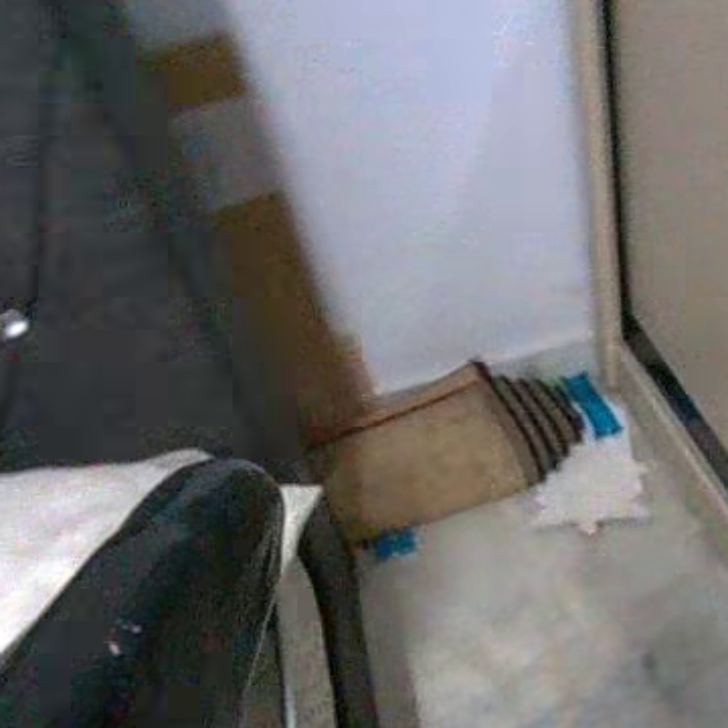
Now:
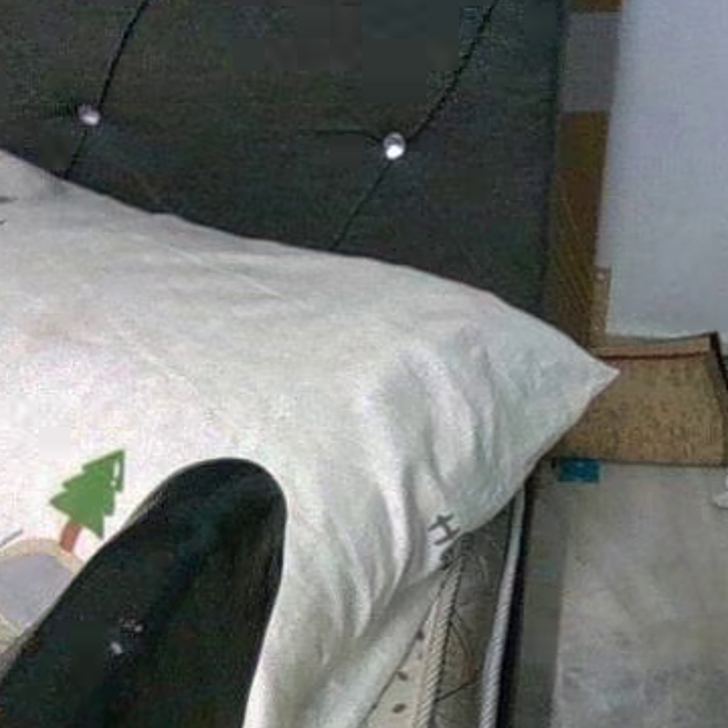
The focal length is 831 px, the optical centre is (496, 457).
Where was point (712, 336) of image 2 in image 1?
[476, 363]
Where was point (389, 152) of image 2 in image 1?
[10, 332]
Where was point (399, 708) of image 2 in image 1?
out of view
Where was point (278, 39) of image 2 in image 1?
out of view
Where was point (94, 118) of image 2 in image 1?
out of view
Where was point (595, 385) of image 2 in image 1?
[297, 514]
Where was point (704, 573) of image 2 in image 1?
[544, 602]
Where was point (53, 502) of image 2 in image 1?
out of view
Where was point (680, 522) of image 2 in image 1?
[506, 559]
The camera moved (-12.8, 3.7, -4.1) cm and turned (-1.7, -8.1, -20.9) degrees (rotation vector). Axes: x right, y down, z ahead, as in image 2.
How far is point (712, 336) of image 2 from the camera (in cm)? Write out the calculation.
Same point in image 1: (476, 363)
Lens distortion: small
Corrected for the turn = (476, 363) rotated by (1.7, 8.1, 20.9) degrees = (631, 358)
Shift in x = 631 − 712 = -81 px
Pixels from centre = 631 − 496 = 135 px
Depth = (focal length × move right − pixels from centre × move ahead) / shift = (831 × (-12.8) − 135 × (-4.1)) / (-81) = (-10636.8 − (-553.5)) / (-81) = -10083.3 / (-81) = 124.5 cm
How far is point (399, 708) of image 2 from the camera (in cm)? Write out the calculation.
Same point in image 1: out of view, so can't triangulate
Depth by eye ≈ 50.3 cm
